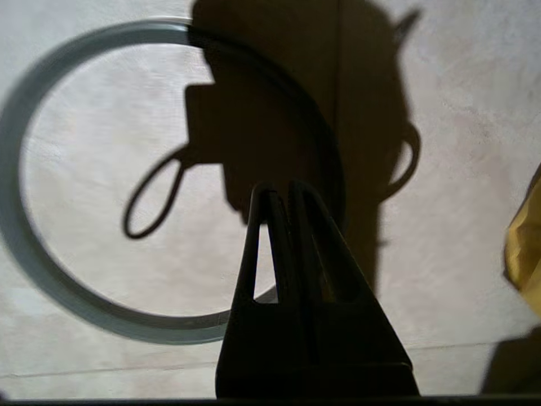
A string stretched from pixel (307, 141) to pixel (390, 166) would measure 6.8 cm.
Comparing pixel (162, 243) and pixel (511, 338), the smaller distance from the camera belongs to pixel (162, 243).
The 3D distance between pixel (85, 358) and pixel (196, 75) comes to 28.9 cm.
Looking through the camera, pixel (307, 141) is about 26.8 cm away.
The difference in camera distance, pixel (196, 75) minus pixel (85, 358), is -10.0 cm.
